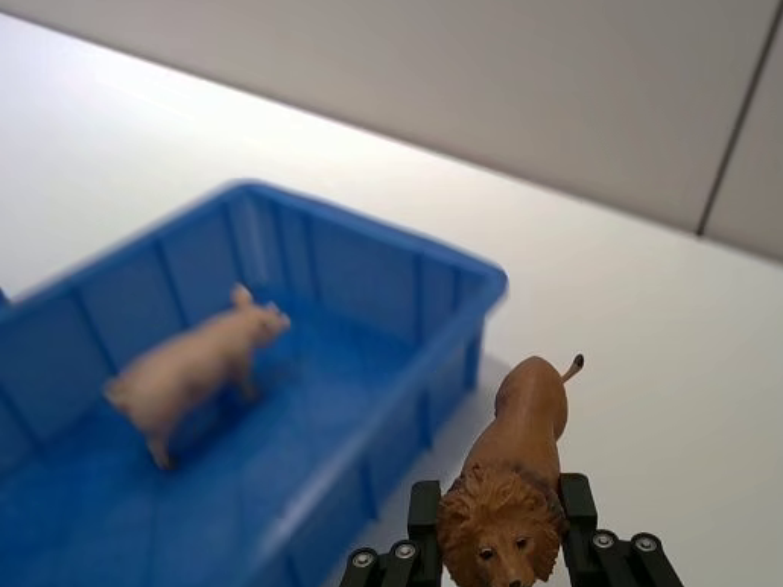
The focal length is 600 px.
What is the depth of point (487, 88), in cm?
50.3
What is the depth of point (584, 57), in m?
0.451
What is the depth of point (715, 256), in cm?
46.1
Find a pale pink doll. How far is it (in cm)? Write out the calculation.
Location: (193, 373)
Edge pixels: (135, 427), (278, 308)
Size in the image = sqrt((278 - 135)**2 + (427 - 308)**2) = 186 px
Actual size ~ 8.9 cm
Depth = focal length * actual size / size in the image = 600 * 8.9 / 186 = 28.7 cm
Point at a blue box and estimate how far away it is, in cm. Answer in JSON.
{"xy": [411, 274], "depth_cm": 32.5}
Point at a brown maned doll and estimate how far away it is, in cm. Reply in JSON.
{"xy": [511, 476], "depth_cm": 15.8}
